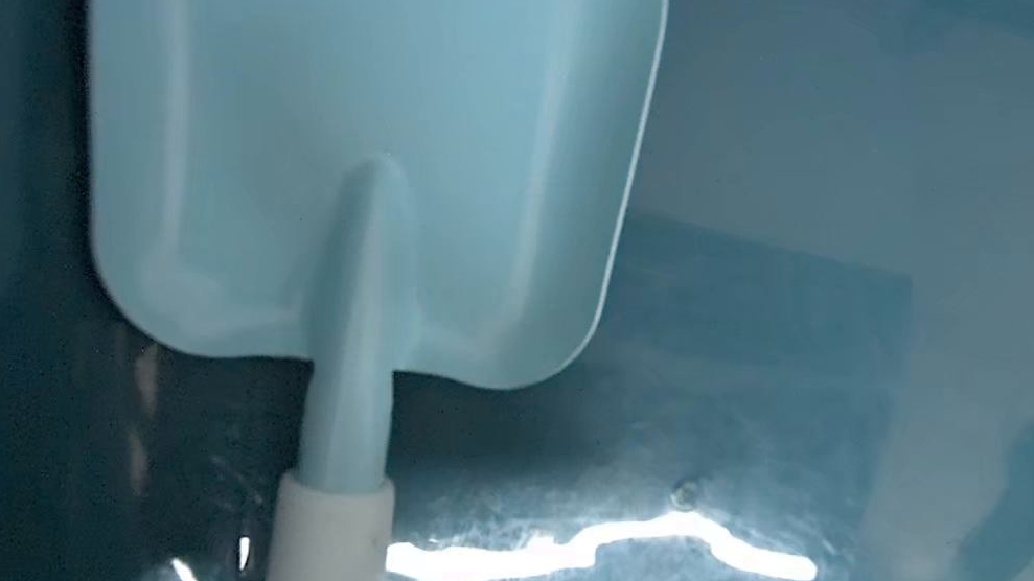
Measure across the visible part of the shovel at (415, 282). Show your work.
Physical span ~ 7.2 cm
Edges: (104, 282), (606, 282)
Apparent span = 606 - 104 = 502 px
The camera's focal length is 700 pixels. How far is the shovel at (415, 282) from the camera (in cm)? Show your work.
Depth = focal length * physical span / apparent span = 700 * 7.2 / 502 = 10.0 cm
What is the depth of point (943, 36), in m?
0.12
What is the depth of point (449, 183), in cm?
10.4
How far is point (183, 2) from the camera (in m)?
0.09
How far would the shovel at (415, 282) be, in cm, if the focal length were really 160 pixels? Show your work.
Depth = focal length * physical span / apparent span = 160 * 7.2 / 502 = 2.3 cm
